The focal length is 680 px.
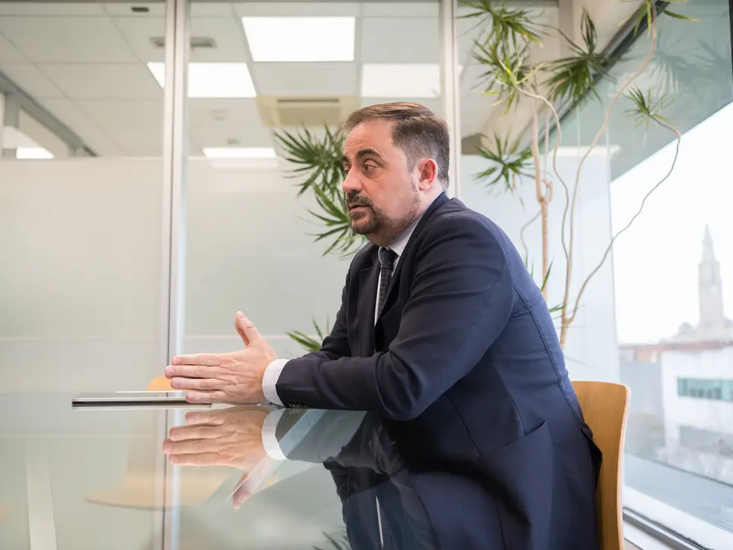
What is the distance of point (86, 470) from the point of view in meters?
0.82

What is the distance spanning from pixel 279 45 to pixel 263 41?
94mm

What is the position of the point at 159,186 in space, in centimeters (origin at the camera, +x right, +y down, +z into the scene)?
(-118, -50, 386)

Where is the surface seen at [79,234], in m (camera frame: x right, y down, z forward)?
(-1.63, -0.23, 3.83)

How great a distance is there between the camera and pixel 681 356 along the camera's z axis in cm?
278

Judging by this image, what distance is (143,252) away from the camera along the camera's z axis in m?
3.84

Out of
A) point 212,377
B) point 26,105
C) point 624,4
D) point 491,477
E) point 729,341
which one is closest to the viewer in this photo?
point 491,477

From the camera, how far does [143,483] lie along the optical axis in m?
0.76

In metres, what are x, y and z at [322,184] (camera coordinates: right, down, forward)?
(-0.24, -0.49, 3.66)

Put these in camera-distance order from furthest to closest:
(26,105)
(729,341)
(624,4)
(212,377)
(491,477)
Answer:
1. (26,105)
2. (624,4)
3. (729,341)
4. (212,377)
5. (491,477)

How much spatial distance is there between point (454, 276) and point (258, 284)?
8.81 ft

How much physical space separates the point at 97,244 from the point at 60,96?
0.91 m

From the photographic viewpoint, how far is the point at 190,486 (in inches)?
29.2

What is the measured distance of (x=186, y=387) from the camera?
135 cm

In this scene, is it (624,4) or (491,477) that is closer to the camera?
(491,477)

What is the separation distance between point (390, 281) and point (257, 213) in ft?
8.16

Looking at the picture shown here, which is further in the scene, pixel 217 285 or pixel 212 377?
pixel 217 285

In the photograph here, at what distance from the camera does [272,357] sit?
1394mm

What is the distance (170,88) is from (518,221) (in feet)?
7.01

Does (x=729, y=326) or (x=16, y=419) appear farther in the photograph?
(x=729, y=326)

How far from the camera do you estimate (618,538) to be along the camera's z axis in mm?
1133

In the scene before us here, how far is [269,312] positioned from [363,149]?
2.28 m

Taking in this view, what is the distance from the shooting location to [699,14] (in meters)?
2.83
